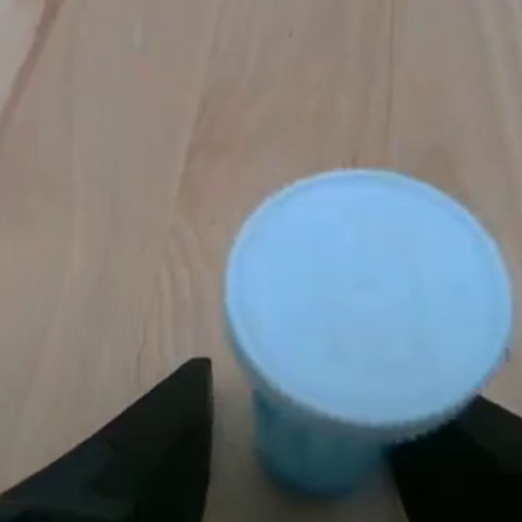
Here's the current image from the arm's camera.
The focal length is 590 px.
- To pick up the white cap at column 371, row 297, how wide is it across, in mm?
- roughly 26 mm
